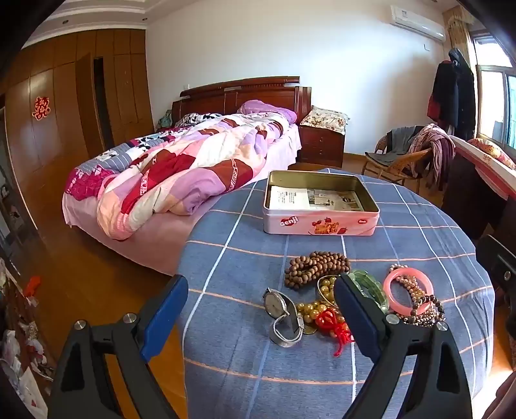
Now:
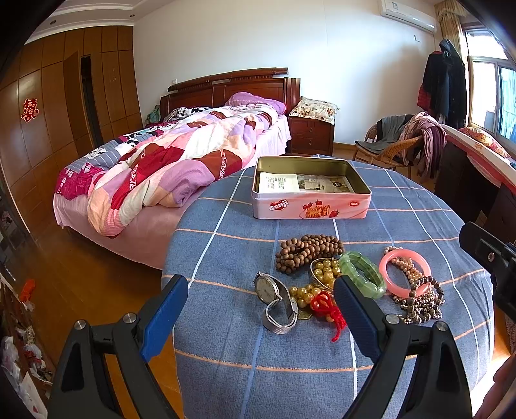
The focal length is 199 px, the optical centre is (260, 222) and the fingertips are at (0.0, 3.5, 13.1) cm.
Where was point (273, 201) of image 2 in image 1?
[284, 218]
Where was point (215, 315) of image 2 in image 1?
[225, 327]
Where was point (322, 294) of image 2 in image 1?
[327, 311]
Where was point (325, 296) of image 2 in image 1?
[330, 313]
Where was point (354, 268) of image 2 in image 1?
[359, 286]
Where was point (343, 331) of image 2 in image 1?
[346, 346]
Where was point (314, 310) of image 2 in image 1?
[319, 325]
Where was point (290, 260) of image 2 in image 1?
[298, 277]
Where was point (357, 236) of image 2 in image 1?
[364, 253]
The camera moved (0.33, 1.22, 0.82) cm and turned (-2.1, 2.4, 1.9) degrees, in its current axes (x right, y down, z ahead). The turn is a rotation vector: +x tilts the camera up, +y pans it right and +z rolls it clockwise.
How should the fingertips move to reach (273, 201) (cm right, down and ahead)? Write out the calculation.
Match in image 1: (284, 218)
Lens distortion: small
Corrected for the turn = (284, 218) rotated by (2.1, -2.4, -1.9) degrees = (275, 210)
Shift in y = 210 - 201 = 9 px, too small to triangulate
Depth ≈ 29.8 cm
Right of the camera ≈ 2.1 cm
Down from the camera ≈ -3.1 cm
From the fingertips = (right, down, depth) - fingertips = (2.1, -3.1, 29.8) - (0.0, 3.5, 13.1) = (2.1, -6.6, 16.7) cm
Between the fingers? no
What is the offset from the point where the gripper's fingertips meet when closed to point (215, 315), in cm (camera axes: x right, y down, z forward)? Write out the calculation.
Match in image 1: (225, 327)
Lens distortion: too large to triangulate
Depth ≈ 18.4 cm
Right of the camera ≈ -4.5 cm
Down from the camera ≈ 9.5 cm
From the fingertips = (right, down, depth) - fingertips = (-4.5, 9.5, 18.4) - (0.0, 3.5, 13.1) = (-4.5, 6.0, 5.3) cm
Between the fingers? no
